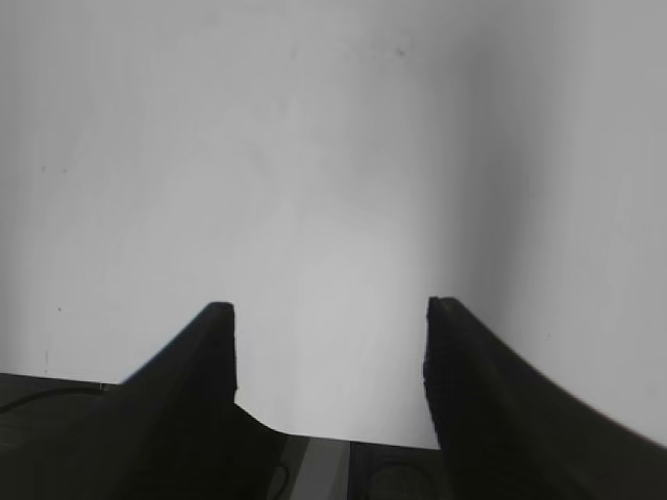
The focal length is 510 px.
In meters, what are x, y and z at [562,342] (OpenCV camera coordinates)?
(0.148, 0.073, 0.338)

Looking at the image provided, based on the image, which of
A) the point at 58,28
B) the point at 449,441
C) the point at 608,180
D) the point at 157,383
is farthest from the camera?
the point at 58,28

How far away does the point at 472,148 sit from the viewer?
13.03 inches

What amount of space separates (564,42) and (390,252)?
0.555ft

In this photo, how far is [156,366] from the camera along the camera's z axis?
0.290 feet

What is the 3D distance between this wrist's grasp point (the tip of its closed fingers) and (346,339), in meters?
0.240

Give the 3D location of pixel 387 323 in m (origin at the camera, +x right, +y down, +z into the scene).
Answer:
(0.035, 0.064, 0.351)

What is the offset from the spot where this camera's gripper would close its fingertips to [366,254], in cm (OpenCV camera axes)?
(2.2, -0.9, 22.6)

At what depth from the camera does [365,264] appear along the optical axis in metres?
0.348

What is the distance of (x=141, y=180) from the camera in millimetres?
362

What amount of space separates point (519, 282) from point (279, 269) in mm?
161

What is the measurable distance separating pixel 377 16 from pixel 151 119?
168mm

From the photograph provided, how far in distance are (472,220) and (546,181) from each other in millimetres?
51

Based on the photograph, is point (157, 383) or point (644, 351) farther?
point (644, 351)

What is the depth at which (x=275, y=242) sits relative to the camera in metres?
0.354

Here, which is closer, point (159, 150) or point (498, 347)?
point (498, 347)

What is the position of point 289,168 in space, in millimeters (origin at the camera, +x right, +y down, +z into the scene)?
(-32, -43, 347)

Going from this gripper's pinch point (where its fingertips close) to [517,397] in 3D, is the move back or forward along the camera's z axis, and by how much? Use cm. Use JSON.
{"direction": "back", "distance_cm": 4.3}

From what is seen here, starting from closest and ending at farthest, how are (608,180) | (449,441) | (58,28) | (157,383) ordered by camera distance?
1. (157,383)
2. (449,441)
3. (608,180)
4. (58,28)

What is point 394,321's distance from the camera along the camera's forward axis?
35.0 centimetres

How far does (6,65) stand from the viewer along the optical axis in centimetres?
36.5

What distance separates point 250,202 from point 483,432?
0.286 m

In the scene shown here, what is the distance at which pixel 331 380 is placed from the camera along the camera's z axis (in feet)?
1.183

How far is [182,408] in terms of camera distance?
84 millimetres

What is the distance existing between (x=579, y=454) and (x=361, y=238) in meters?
0.284

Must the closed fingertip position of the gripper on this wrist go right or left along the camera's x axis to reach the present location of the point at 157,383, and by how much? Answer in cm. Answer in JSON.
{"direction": "left", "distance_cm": 2.7}
